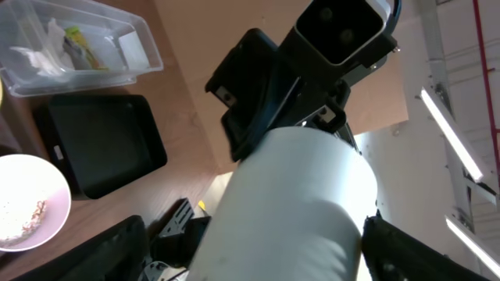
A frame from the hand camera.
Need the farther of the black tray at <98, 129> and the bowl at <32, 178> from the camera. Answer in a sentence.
The black tray, it's more distant.
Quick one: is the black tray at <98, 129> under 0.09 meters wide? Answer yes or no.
No.
